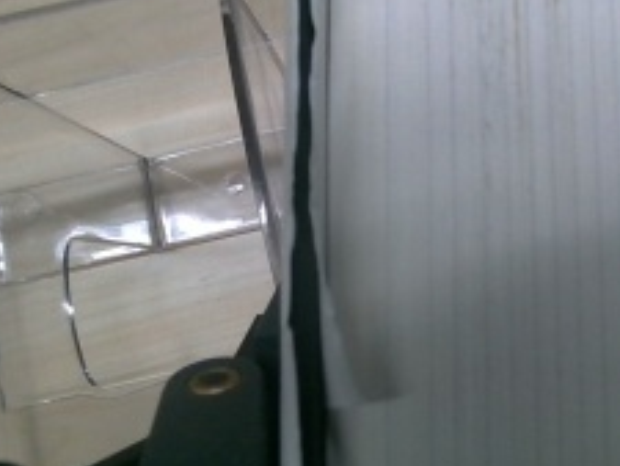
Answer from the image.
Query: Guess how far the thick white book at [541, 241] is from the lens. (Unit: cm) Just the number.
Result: 6
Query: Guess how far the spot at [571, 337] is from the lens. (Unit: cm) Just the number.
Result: 6
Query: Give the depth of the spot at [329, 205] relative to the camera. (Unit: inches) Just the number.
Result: 3
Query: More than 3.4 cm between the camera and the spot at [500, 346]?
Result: Yep
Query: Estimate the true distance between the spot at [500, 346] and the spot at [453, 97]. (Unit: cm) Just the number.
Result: 3
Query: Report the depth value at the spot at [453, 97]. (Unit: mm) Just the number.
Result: 67
